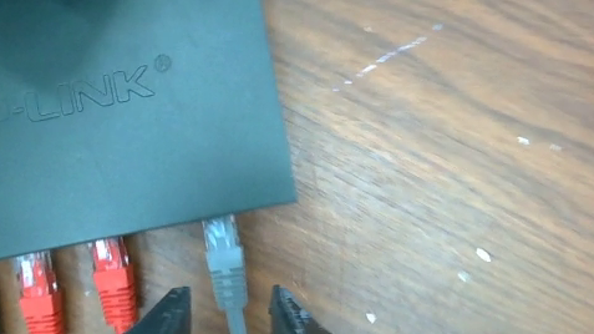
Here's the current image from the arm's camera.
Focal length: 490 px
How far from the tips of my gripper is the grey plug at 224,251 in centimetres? around 2.7 centimetres
